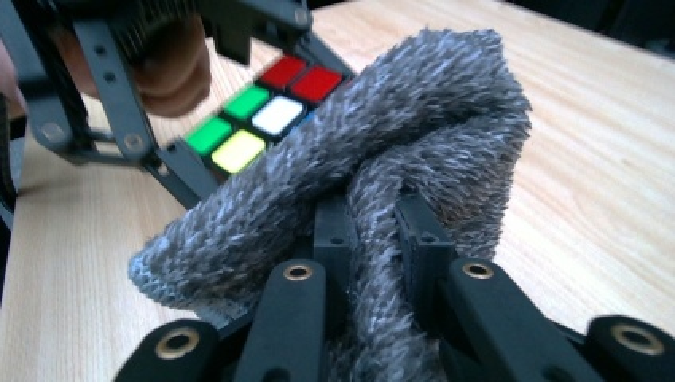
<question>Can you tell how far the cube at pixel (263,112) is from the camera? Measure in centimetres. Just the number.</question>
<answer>12.3</answer>
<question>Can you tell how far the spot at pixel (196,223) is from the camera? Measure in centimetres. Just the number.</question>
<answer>7.9</answer>
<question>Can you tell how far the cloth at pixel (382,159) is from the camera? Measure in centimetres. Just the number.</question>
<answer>9.0</answer>
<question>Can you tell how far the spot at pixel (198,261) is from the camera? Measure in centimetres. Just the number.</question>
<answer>7.7</answer>
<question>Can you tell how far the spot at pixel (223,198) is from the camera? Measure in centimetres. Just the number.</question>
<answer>8.1</answer>
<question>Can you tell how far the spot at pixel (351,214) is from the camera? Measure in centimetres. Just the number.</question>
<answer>8.7</answer>
